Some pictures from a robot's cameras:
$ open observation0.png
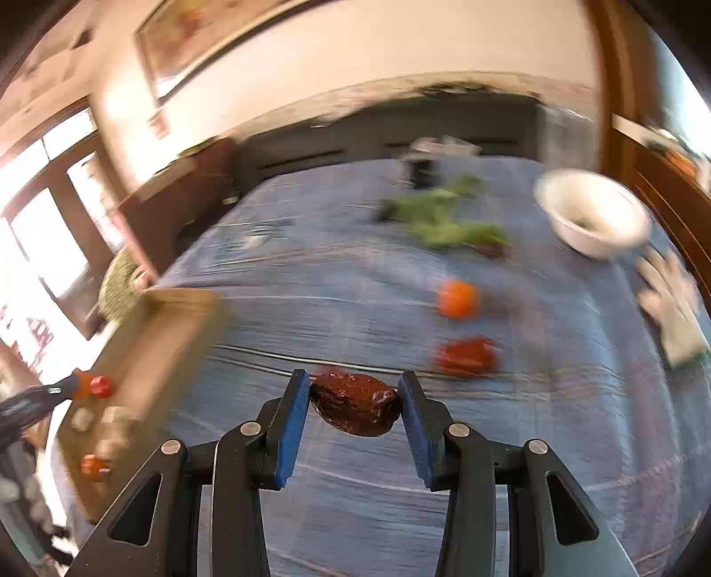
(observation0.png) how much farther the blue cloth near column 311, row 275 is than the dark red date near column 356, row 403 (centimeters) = 20.6
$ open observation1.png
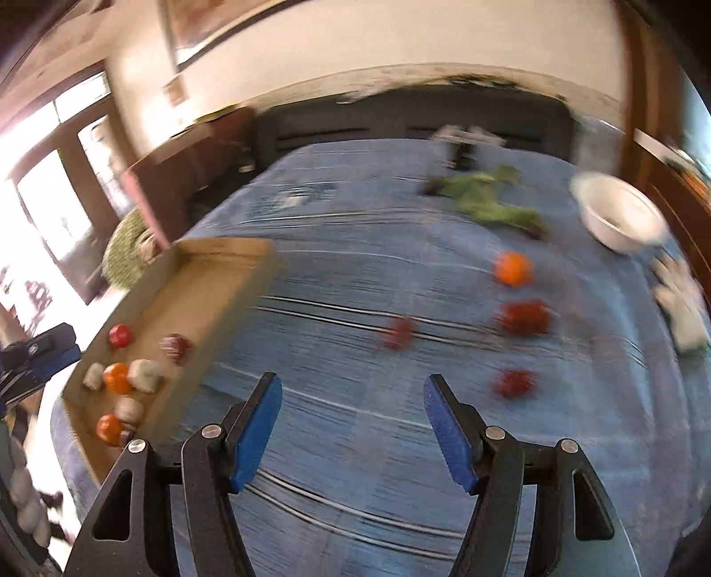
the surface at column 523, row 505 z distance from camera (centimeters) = 10.7
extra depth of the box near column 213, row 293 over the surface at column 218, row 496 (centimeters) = 24.2
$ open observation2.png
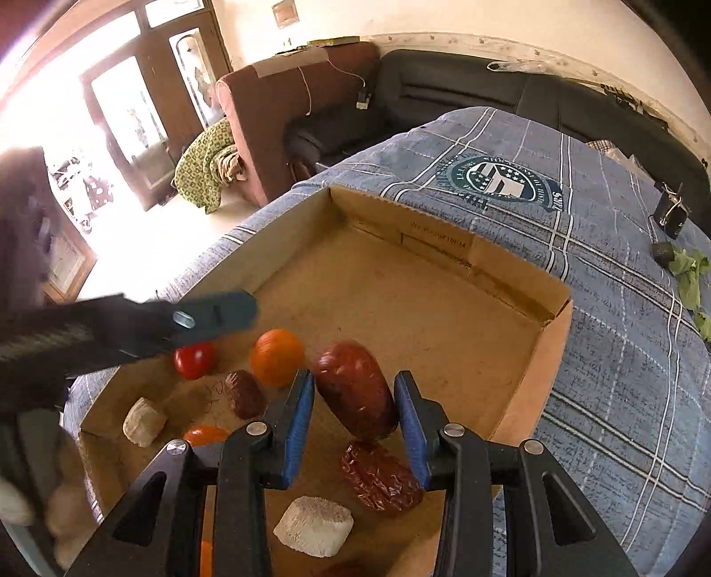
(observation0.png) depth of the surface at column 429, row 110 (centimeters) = 93.9
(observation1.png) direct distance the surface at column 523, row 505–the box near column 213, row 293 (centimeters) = 34.8
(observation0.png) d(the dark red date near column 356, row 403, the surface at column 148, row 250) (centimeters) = 162.2
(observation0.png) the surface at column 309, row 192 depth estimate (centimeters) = 52.0
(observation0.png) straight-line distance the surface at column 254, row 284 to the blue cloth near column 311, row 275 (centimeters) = 7.9
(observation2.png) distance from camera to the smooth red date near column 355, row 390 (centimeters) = 10.8
